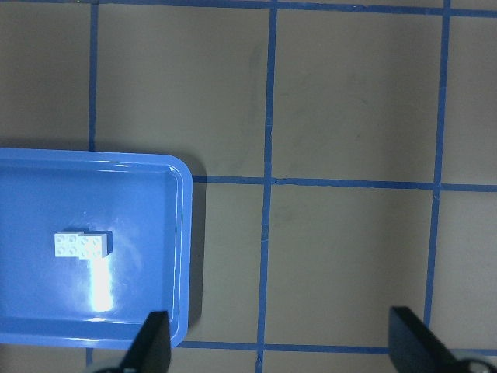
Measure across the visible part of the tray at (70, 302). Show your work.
Actual span: about 26.4 cm
Edge pixels: (90, 347), (96, 152)
Span in pixels = sqrt((96 - 90)^2 + (347 - 152)^2) = 195 px
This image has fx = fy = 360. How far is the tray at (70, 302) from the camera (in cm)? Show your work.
Depth = focal length * actual span / span in pixels = 360 * 26.4 / 195 = 48.7 cm
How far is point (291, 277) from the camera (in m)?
0.516
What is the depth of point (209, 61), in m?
0.497
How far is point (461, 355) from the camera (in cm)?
52.4
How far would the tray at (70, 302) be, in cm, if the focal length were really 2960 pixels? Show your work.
Depth = focal length * actual span / span in pixels = 2960 * 26.4 / 195 = 400.7 cm
